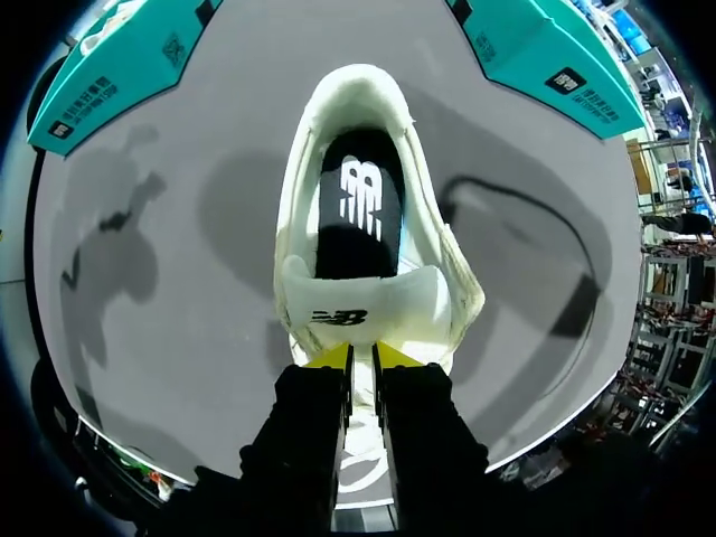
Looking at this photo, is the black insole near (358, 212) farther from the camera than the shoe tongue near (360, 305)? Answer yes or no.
yes
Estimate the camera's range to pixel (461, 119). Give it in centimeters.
21 centimeters
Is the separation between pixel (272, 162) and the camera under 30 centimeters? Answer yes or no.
yes
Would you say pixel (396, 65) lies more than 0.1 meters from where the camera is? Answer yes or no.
yes
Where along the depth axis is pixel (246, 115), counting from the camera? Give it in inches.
7 inches
